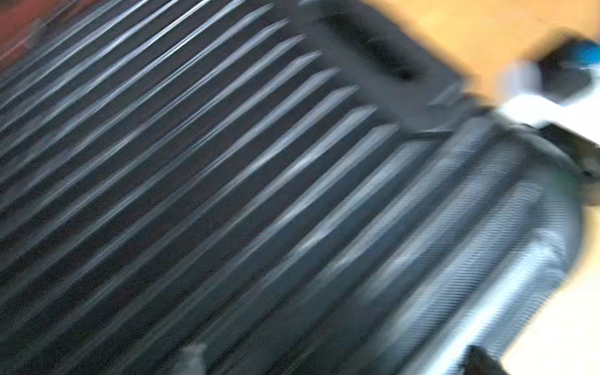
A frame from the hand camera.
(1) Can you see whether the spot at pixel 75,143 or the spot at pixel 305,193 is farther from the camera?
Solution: spot at pixel 75,143
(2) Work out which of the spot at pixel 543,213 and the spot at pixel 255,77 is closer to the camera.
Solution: spot at pixel 543,213
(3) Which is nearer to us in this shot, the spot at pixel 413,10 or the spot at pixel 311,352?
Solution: spot at pixel 311,352
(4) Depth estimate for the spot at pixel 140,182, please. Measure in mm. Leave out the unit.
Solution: 187
